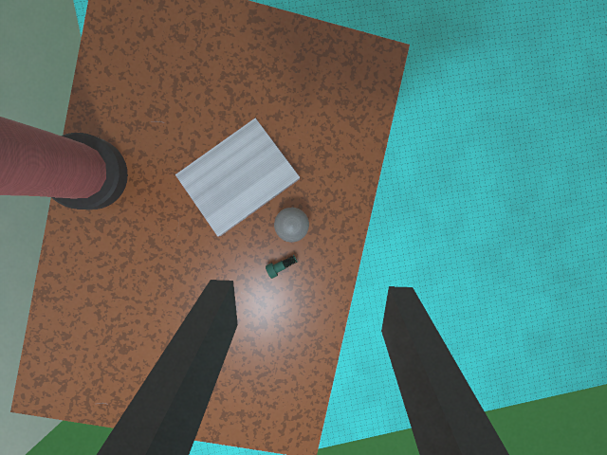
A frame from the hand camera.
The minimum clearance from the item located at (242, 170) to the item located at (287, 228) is 2.0 centimeters.
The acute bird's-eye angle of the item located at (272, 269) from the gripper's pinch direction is 28 degrees.
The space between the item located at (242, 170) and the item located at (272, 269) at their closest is 6.4 centimeters.
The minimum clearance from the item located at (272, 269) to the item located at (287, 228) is 1.9 centimeters.
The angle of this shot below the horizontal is 86 degrees.
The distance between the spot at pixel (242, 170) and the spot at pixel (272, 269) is 13.0 centimeters.
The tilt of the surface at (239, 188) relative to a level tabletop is 10 degrees.
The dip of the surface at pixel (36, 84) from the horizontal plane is 90 degrees.
